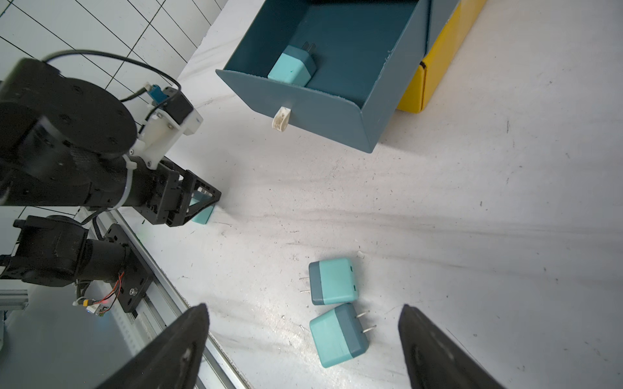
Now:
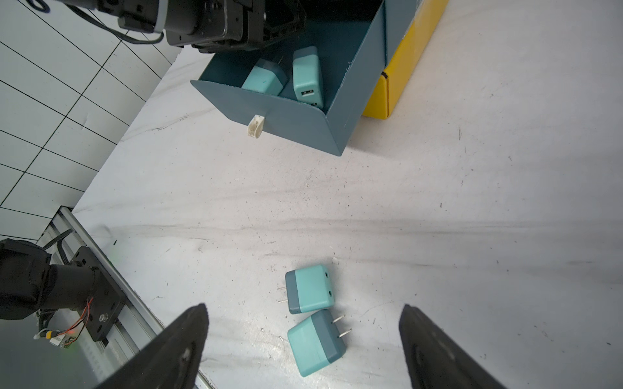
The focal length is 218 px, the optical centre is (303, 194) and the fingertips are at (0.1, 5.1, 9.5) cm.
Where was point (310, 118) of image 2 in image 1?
[342, 112]
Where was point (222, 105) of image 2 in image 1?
[246, 95]
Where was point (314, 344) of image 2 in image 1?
[337, 337]
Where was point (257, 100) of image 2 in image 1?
[283, 92]
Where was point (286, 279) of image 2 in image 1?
[309, 269]
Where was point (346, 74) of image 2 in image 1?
[385, 64]
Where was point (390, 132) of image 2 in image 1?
[426, 122]
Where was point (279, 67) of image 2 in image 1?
[307, 55]
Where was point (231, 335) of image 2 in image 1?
[252, 319]
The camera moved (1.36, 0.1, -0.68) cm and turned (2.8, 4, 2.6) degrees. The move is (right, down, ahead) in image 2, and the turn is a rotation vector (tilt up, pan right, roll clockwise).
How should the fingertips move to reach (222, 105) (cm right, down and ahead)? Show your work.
Match in image 1: (246, 95)
Lens distortion: small
Without the rotation = (246, 95) rotated by (-2.8, -4, -2.6) degrees = (227, 109)
Parallax in x = 227 - 222 = 5 px, too small to triangulate
Depth ≈ 25.7 cm
Right of the camera ≈ -9.5 cm
Down from the camera ≈ -9.8 cm
From the fingertips = (right, down, depth) - fingertips = (-9.5, -9.8, 25.7) - (0.1, 5.1, 9.5) = (-9.6, -14.9, 16.2) cm
Between the fingers? no
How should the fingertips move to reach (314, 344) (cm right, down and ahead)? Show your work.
Match in image 1: (337, 337)
Lens distortion: small
Without the rotation = (337, 337) rotated by (-2.8, -4, -2.6) degrees = (329, 350)
Parallax in x = 329 - 314 = 15 px
Pixels from centre = 329 - 303 = 26 px
Depth = (focal length * move right - pixels from centre * move ahead) / parallax = (218 * 1.36 - 26 * (-0.68)) / 15 = (296.48 - (-17.68)) / 15 = 314.16 / 15 = 20.9 cm
Right of the camera ≈ 1.0 cm
Down from the camera ≈ 13.4 cm
From the fingertips = (right, down, depth) - fingertips = (1.0, 13.4, 20.9) - (0.1, 5.1, 9.5) = (0.9, 8.3, 11.4) cm
Between the fingers? no
